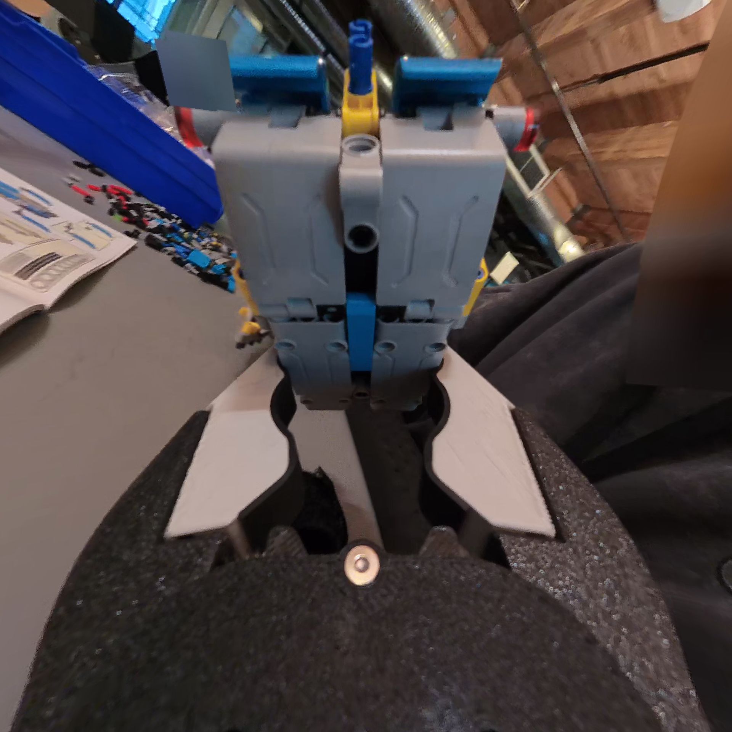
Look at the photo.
3D distance between the grey table at pixel (98, 376) and the blue bin at pixel (91, 119): 464 millimeters
the blue bin at pixel (91, 119) distance to camera: 416 millimeters
camera proximity the open instruction booklet at pixel (44, 245) vs the grey table at pixel (98, 376): the grey table
point (150, 509) depth value: 64 millimeters
relative depth point (373, 503) wrt point (583, 548): 202 millimeters
camera-to-point (486, 113) distance: 67 millimeters
viewer distance to point (200, 280): 382 millimeters
distance from camera to point (79, 194): 348 millimeters
